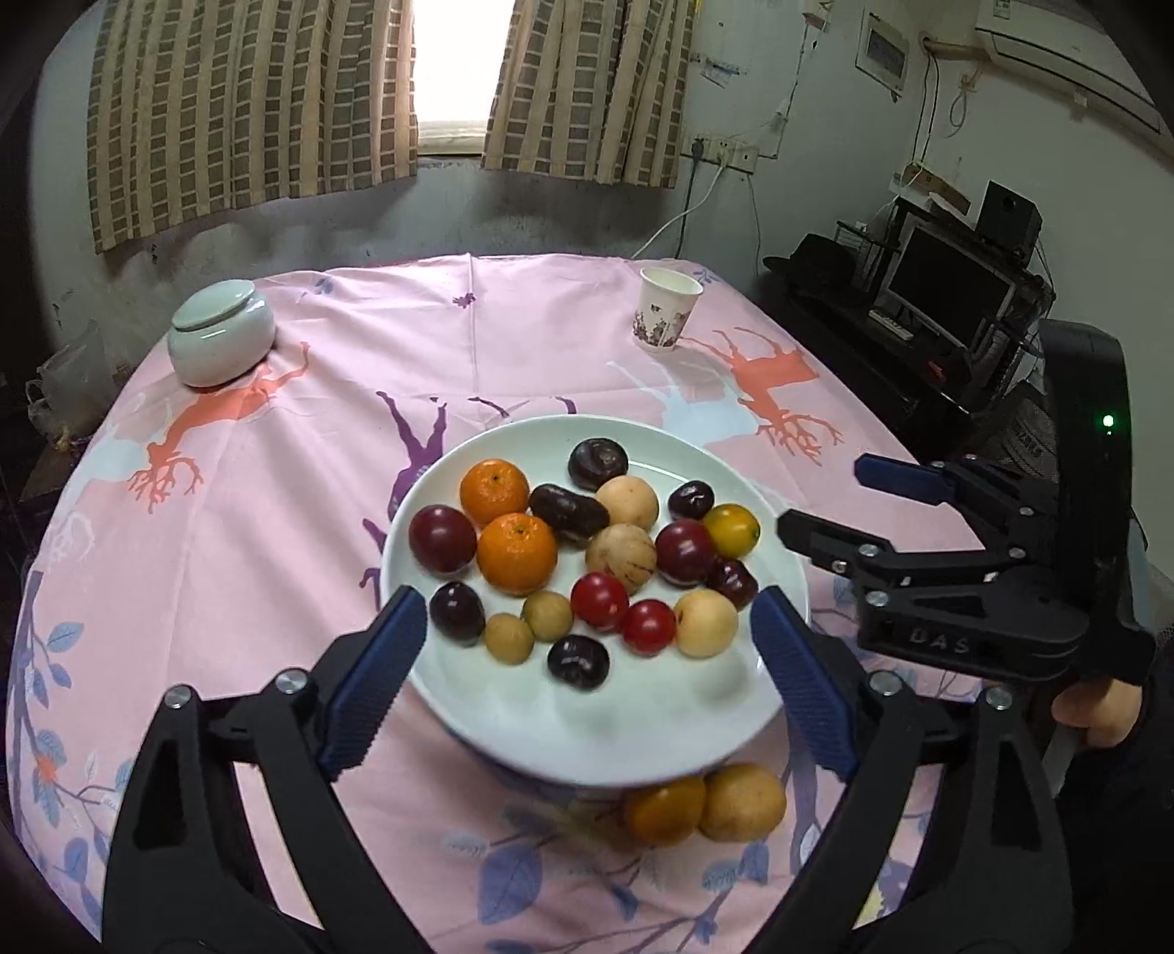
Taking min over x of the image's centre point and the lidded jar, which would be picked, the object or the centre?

the object

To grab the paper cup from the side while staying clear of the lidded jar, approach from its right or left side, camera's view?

right

